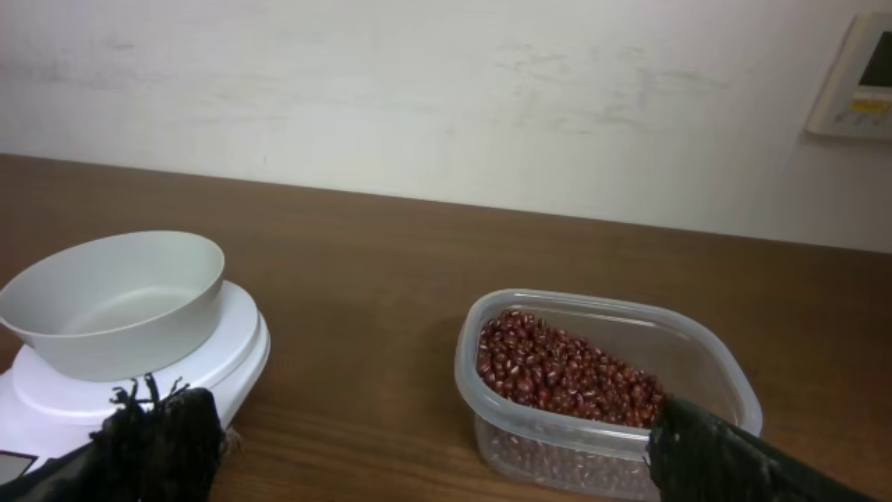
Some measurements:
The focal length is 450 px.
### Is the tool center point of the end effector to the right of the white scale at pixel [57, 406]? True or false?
True.

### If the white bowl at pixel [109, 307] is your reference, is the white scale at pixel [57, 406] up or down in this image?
down

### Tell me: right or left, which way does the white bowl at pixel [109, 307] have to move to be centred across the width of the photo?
right

